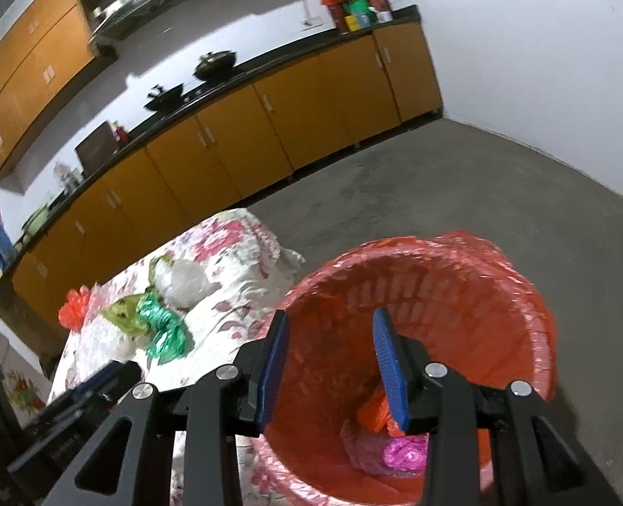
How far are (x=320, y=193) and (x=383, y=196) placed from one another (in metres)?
0.40

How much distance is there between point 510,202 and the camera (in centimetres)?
94.8

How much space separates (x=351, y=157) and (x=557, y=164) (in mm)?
1252

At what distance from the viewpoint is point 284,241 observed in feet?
4.53

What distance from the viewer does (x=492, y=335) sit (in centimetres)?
25.0

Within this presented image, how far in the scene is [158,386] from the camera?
296 millimetres

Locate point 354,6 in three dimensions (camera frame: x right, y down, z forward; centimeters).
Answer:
(26.6, -173.4, 147.0)

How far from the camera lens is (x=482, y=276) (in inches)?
9.53

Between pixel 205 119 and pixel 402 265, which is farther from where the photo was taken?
pixel 205 119

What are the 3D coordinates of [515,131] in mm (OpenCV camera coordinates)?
(1099, -657, 1178)

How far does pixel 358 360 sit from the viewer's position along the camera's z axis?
397mm

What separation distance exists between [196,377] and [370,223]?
40.94 inches

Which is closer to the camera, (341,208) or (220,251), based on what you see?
(220,251)

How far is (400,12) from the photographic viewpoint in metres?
1.40

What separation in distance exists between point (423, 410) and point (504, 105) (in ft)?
5.55

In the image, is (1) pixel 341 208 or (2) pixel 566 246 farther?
(1) pixel 341 208

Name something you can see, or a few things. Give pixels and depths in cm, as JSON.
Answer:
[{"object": "bin", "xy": [473, 314], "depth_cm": 27.7}]

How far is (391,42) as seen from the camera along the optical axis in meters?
1.39
